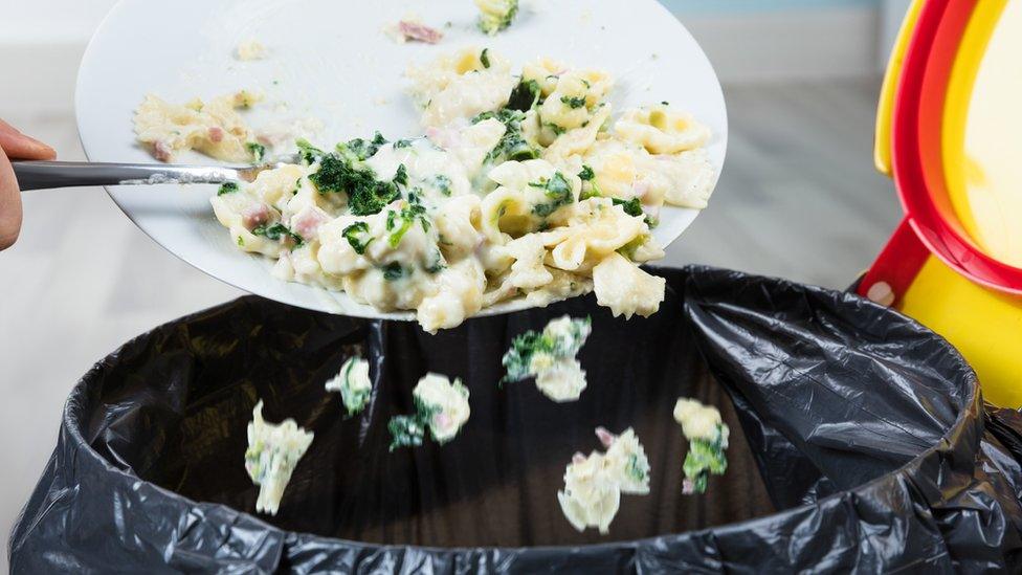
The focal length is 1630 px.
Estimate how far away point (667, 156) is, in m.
0.70
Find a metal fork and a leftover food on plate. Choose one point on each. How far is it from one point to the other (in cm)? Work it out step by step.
Metal fork: pixel (132, 173), depth ≈ 63.6 cm
Leftover food on plate: pixel (466, 191), depth ≈ 68.1 cm
Gap in the image plane ≈ 12.9 cm
Depth gap = 68.1 - 63.6 = 4.5 cm
Total distance = √(gap in the image plane² + depth gap²) = √(12.9² + 4.5²) = 13.7 cm
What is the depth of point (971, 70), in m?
0.73
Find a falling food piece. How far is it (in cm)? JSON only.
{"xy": [273, 457], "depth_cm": 77.2}
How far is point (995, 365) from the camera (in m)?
0.73
